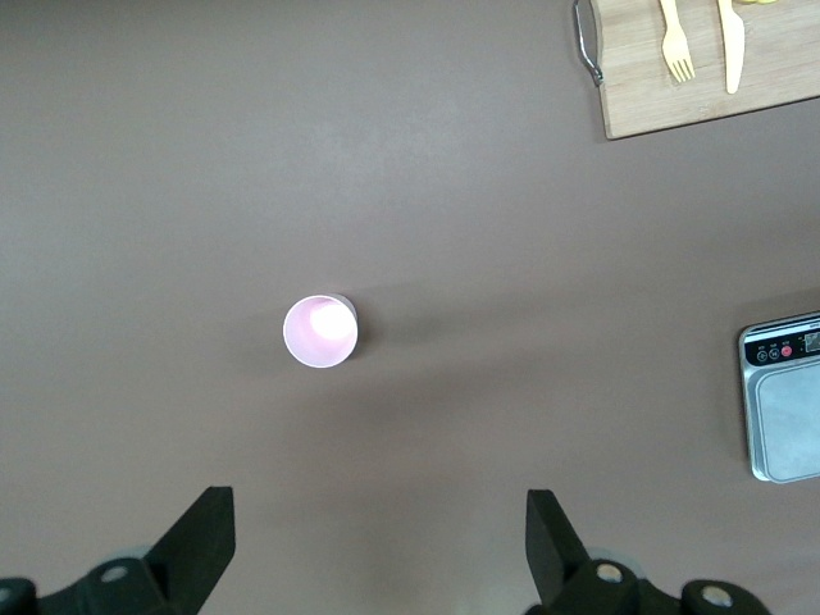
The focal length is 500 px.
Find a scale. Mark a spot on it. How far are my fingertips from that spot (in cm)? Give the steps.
Where the fingertips would meet: pixel (382, 500), depth: about 16.4 cm
Scale: pixel (778, 349), depth: about 58.3 cm
Forward = object depth - fingertip depth = 58.3 - 16.4 = 41.9 cm
Right of the fingertips: about 44.2 cm
Down from the fingertips: about -2.0 cm
Total distance = sqrt(forward^2 + right^2 + down^2) = sqrt(41.9^2 + 44.2^2 + (-2.0)^2) = 60.9 cm
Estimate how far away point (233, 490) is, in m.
0.631
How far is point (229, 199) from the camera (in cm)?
56.8
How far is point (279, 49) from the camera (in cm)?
54.0
